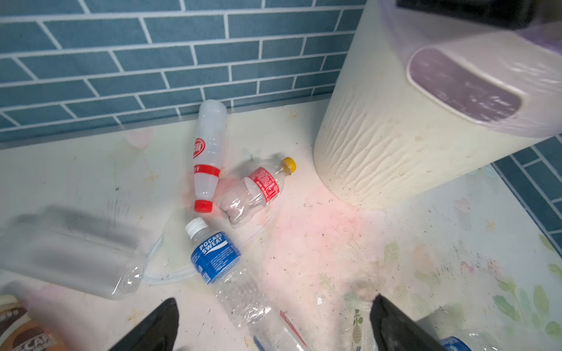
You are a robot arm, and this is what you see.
Measured left/right from the fingertips, the yellow cap sits 2.5 cm right.
Aligning the TCP with the blue Pocari Sweat bottle near (x=250, y=310) requires a shift to the left.
To bring the jaws onto the blue Pocari Sweat bottle near (x=250, y=310) vertically in the wrist view, the gripper should travel 21.4 cm down.
